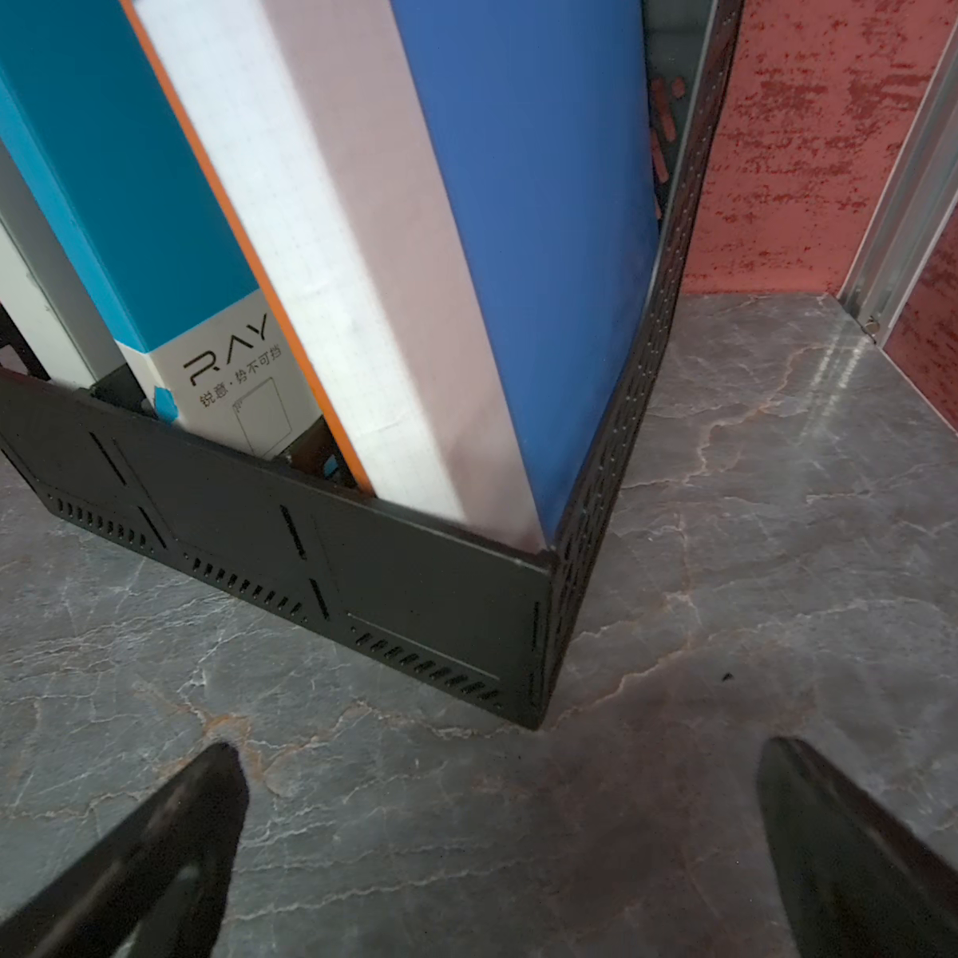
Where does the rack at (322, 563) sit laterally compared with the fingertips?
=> The lateral move that lines the hand up with the rack at (322, 563) is 59 mm to the left.
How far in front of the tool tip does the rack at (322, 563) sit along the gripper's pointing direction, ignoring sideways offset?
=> The approach-axis offset between the TCP and the rack at (322, 563) is 81 mm.
